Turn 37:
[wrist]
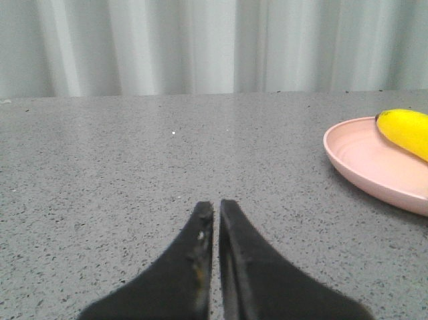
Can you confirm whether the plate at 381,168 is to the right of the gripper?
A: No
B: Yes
B: Yes
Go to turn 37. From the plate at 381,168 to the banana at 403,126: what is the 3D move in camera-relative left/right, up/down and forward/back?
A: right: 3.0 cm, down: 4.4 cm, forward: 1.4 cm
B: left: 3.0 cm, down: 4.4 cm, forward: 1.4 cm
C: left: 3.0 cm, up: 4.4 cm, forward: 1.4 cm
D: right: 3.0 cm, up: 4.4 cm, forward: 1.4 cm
D: right: 3.0 cm, up: 4.4 cm, forward: 1.4 cm
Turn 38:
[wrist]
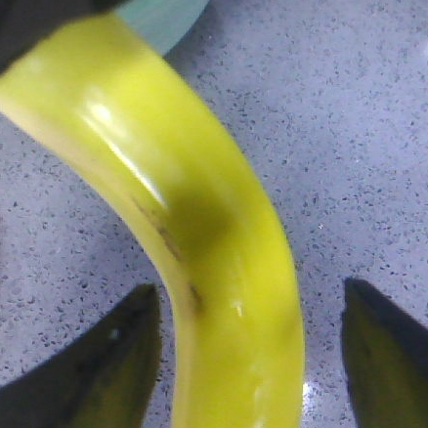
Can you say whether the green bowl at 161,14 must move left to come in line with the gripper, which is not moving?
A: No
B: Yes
A: No
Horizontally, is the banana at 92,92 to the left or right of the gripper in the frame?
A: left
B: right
A: left
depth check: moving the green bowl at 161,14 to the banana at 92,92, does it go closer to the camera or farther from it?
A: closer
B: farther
A: closer
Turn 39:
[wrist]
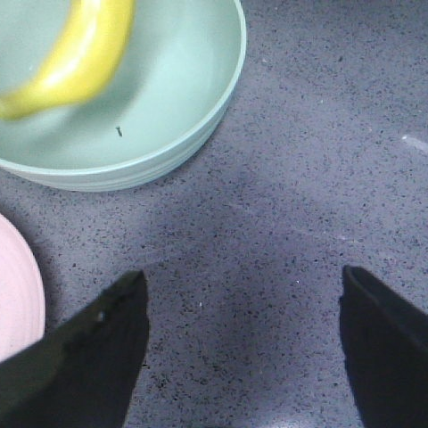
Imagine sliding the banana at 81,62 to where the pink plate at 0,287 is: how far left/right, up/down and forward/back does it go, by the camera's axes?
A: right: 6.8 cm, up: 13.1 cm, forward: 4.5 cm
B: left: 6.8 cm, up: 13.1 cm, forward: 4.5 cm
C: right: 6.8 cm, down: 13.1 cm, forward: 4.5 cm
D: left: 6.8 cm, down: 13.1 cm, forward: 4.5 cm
D: left: 6.8 cm, down: 13.1 cm, forward: 4.5 cm
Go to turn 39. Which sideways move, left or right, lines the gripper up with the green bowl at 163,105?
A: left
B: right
A: left
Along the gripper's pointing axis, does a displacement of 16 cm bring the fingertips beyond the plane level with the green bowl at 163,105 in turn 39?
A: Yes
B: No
B: No
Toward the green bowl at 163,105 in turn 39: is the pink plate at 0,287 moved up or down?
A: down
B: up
B: up
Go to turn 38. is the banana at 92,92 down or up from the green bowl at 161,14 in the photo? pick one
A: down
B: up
A: down
